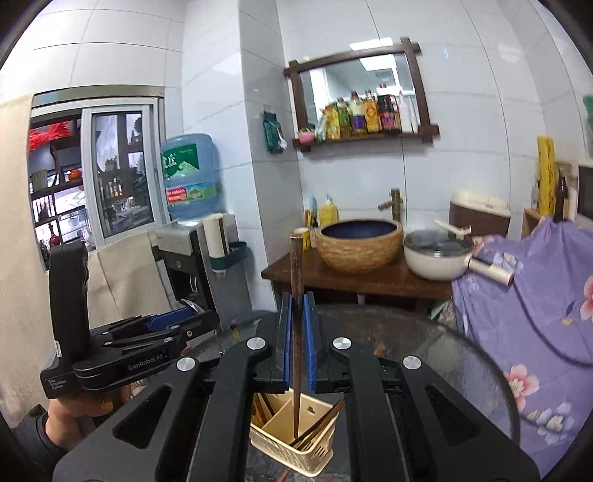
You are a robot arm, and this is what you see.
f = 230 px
* **the chopstick at pixel (297, 282) depth (from camera):** 11.9 cm
* **camera proximity point (280, 164) vs point (282, 348):** point (282, 348)
* **farther object (point (251, 200) | point (411, 411)):** point (251, 200)
